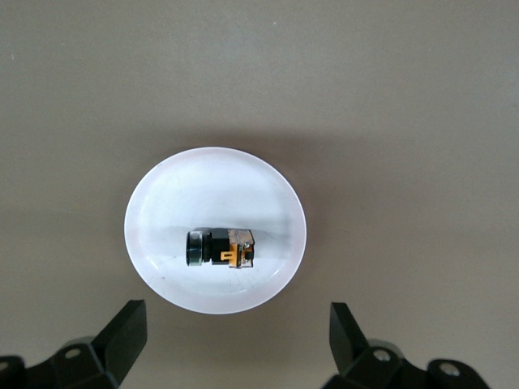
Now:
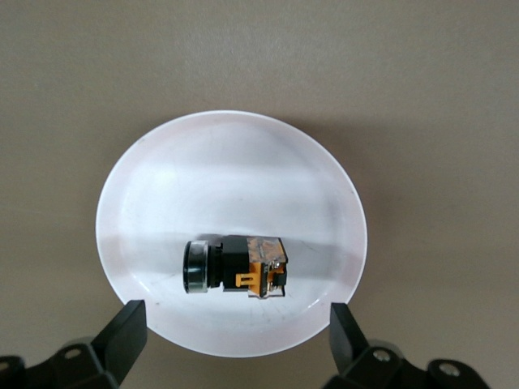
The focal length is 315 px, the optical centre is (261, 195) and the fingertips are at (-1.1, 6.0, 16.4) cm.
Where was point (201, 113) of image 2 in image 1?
[199, 148]
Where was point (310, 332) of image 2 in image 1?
[271, 295]
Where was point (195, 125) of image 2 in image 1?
[194, 154]
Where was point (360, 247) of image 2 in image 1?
[302, 237]
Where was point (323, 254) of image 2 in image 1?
[279, 240]
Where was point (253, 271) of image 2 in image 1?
[232, 249]
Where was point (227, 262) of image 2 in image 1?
[215, 244]
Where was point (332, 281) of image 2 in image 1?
[285, 260]
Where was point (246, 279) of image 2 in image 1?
[228, 255]
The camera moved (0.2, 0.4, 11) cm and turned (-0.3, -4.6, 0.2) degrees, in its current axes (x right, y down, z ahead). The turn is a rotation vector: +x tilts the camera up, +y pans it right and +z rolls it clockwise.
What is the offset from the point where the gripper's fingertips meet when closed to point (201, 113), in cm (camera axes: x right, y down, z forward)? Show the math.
Match in image 1: (199, 148)
Lens distortion: small
Corrected for the turn = (199, 148) rotated by (0.3, 4.6, -0.2) degrees = (225, 147)
Disparity in y = 147 − 113 = 34 px
Pixels from centre = 147 − 195 = -48 px
Depth = (focal length × move down − pixels from centre × move ahead) / disparity = (315 × 0.4 − (-48) × 11) / 34 = (126 − (-528)) / 34 = 654 / 34 = 19.2 cm
Right of the camera = (x − centre x) × depth / focal length = (201 − 261) × 19.2 / 315 = -3.7 cm
Down from the camera = (y − centre y) × depth / focal length = (113 − 195) × 19.2 / 315 = -5.0 cm
From the fingertips = (right, down, depth) − fingertips = (-3.7, -5.0, 19.2) − (-1.1, 6.0, 16.4) = (-2.6, -11.0, 2.8) cm
Would the fingertips close on that exact spot? no
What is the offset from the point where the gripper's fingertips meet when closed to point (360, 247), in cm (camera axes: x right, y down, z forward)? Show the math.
Match in image 1: (302, 237)
Lens distortion: small
Corrected for the turn = (302, 237) rotated by (0.3, 4.6, -0.2) degrees = (328, 236)
Disparity in x = 328 − 360 = -32 px
Pixels from centre = 328 − 261 = 67 px
Depth = (focal length × move right − pixels from centre × move ahead) / disparity = (315 × 0.2 − 67 × 11) / (-32) = (63 − 737) / (-32) = -674 / (-32) = 21.1 cm
Right of the camera = (x − centre x) × depth / focal length = (360 − 261) × 21.1 / 315 = 6.6 cm
Down from the camera = (y − centre y) × depth / focal length = (247 − 195) × 21.1 / 315 = 3.5 cm
From the fingertips = (right, down, depth) − fingertips = (6.6, 3.5, 21.1) − (-1.1, 6.0, 16.4) = (7.7, -2.5, 4.7) cm
Would the fingertips close on that exact spot? no
